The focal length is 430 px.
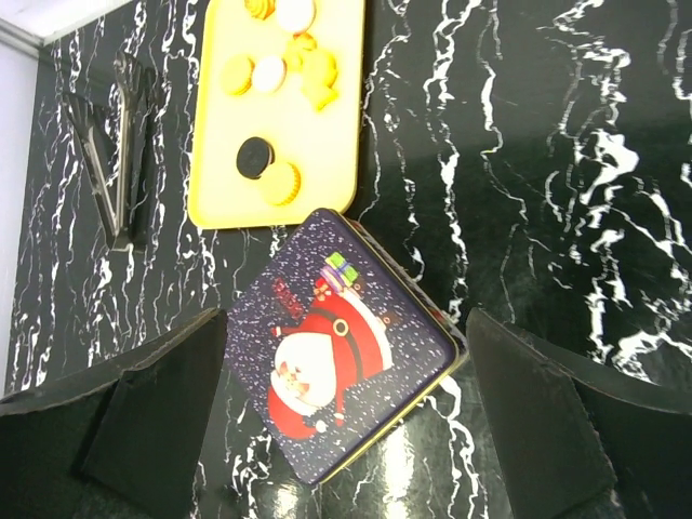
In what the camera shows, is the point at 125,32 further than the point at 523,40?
Yes

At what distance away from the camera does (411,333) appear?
1.007ft

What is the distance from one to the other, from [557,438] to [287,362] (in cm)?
28.7

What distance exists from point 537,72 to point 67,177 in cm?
66.9

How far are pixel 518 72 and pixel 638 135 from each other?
4.22 inches

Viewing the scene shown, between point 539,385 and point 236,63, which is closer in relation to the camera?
point 539,385

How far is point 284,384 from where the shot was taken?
1.150 ft

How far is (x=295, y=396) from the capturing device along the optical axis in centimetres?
34.5

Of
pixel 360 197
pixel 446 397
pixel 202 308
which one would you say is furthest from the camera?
pixel 202 308

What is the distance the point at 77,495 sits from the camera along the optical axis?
0.07 metres

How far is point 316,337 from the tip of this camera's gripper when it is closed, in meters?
0.20

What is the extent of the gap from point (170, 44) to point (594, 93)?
0.53 metres

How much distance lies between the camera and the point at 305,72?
436 millimetres

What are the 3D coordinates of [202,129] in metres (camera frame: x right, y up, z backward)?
(-0.180, 0.164, -0.513)

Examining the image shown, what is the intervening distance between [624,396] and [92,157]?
71.3cm

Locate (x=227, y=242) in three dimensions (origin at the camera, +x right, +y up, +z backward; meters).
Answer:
(-0.140, 0.024, -0.483)

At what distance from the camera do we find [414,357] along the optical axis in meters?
0.30

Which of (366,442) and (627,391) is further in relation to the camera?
(366,442)

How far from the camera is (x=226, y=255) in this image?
481mm

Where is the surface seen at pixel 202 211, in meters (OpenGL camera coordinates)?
(-0.174, 0.062, -0.500)

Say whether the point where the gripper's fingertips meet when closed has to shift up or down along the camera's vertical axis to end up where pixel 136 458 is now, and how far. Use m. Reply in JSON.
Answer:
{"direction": "down", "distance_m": 0.022}

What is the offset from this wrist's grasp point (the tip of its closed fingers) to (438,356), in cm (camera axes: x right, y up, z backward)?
(6.3, -4.5, -14.7)

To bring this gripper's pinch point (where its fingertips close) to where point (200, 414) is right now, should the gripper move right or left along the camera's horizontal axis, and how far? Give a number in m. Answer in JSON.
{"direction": "left", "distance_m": 0.042}

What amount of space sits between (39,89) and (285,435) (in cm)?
75.7

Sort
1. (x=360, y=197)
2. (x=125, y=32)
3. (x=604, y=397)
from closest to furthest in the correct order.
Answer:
1. (x=604, y=397)
2. (x=360, y=197)
3. (x=125, y=32)

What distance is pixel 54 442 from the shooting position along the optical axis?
0.06 metres

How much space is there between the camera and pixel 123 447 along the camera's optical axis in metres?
0.08
